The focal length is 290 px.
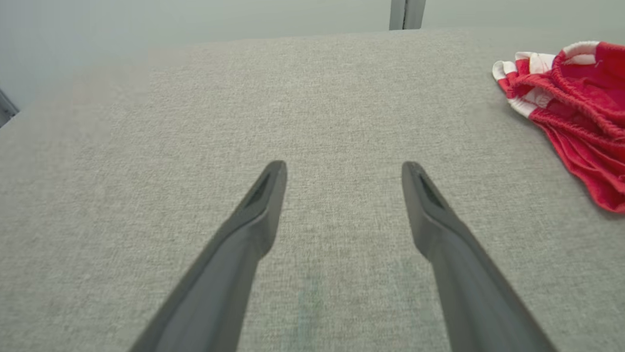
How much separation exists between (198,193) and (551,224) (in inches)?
8.19

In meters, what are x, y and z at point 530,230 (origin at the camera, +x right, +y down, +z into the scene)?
(0.119, 0.030, 0.146)

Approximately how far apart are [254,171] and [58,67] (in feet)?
2.483

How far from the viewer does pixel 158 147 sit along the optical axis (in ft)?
0.730

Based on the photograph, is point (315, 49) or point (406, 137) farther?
point (315, 49)

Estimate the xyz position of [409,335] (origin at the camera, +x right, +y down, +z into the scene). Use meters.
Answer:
(0.043, 0.070, 0.127)

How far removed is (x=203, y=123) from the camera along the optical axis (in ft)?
0.771

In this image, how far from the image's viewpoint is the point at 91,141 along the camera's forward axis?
24.0 centimetres

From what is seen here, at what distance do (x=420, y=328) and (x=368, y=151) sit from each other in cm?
10.8

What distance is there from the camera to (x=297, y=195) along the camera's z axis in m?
0.178

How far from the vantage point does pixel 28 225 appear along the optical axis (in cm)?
19.0

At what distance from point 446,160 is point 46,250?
0.820 ft

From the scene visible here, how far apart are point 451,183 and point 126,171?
220 mm

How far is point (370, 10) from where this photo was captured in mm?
586

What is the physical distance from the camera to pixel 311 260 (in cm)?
15.2

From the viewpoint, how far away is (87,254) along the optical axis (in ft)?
0.559

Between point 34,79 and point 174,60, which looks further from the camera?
point 34,79

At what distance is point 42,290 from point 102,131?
134 mm

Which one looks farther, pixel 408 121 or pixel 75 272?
pixel 408 121

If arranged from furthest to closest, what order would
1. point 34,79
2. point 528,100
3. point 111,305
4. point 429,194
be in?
point 34,79 → point 528,100 → point 111,305 → point 429,194

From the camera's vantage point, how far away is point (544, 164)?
0.558 ft

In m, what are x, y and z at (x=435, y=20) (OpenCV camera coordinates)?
(0.281, -0.355, 0.597)

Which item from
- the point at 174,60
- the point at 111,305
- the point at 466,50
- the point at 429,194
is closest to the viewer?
the point at 429,194
